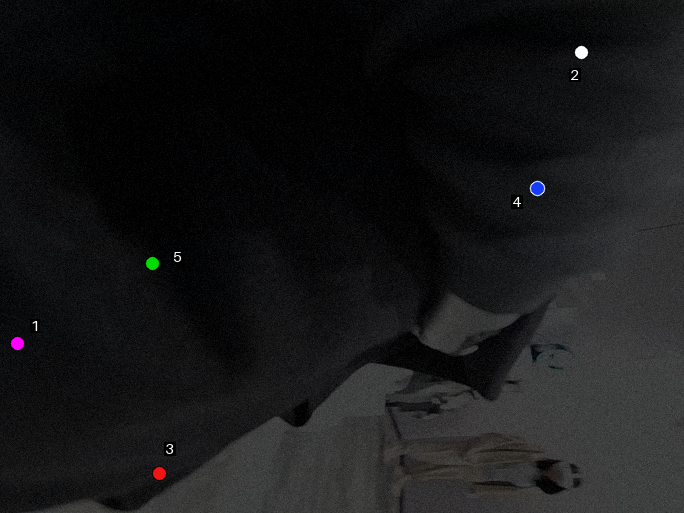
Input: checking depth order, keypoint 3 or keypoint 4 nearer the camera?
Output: Keypoint 4.
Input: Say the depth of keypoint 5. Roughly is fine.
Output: 3 inches.
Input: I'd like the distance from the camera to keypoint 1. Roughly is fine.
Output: 3 inches.
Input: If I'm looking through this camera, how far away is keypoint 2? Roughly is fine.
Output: 2 inches.
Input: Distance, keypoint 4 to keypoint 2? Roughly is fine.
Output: 1 inch.
